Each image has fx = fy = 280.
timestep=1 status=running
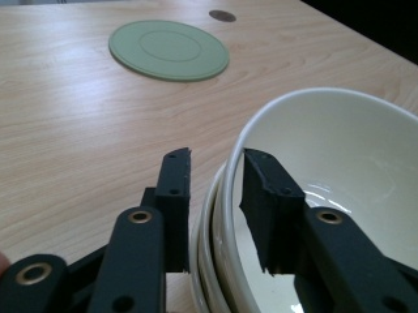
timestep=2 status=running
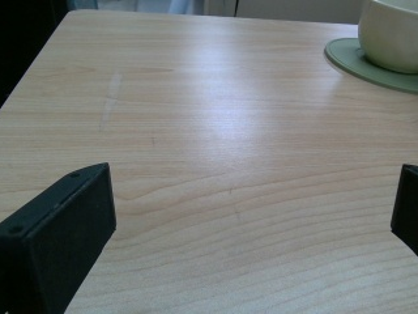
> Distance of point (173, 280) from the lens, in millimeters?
125
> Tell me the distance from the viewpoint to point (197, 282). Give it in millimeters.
125
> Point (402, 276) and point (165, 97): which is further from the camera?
point (165, 97)
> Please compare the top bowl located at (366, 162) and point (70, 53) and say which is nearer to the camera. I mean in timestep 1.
top bowl located at (366, 162)
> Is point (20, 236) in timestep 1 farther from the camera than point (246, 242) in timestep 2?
yes
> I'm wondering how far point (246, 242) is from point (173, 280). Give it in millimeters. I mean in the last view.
40
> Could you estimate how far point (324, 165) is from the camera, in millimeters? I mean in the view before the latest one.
162
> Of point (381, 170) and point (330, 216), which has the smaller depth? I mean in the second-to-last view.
point (330, 216)
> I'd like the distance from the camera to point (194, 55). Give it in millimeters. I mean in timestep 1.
372
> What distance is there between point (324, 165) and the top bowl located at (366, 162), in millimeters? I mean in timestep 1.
20
